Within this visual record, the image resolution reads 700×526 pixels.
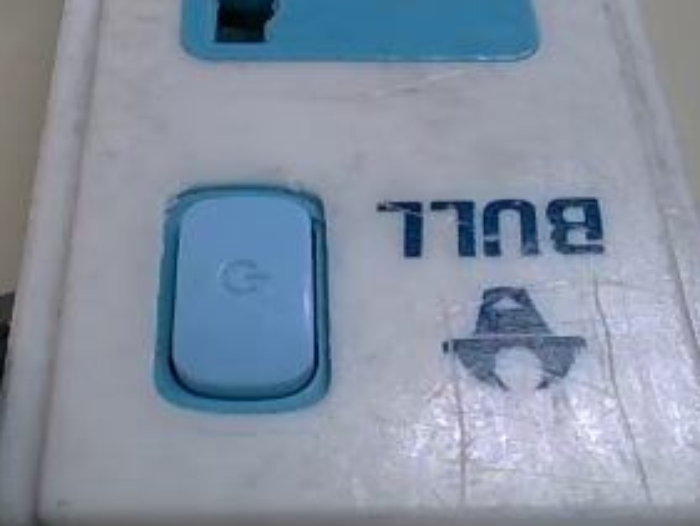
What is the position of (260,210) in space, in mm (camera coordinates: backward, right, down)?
(-79, -7, -4)

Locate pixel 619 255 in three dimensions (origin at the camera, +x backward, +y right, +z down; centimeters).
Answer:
(-7.9, 2.1, -0.1)

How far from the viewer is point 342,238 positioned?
0.079 metres

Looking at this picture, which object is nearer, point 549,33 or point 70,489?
point 70,489

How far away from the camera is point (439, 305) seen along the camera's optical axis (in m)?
0.076

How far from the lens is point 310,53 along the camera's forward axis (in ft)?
0.293

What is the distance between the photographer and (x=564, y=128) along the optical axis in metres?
0.086

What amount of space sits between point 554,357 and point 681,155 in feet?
0.079

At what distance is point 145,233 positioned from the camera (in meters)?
0.077

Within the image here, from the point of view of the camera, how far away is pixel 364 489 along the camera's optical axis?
0.068 meters

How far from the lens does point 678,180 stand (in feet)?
0.276

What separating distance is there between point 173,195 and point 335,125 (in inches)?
0.61

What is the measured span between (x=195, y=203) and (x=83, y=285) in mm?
11

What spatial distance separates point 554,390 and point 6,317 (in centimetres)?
4.4

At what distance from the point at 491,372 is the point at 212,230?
2.4 centimetres

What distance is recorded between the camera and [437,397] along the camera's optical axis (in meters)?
0.072

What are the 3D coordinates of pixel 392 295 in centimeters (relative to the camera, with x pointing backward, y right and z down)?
(-7.6, 0.3, 0.2)

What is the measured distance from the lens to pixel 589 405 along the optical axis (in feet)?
0.239

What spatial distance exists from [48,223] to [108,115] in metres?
0.011
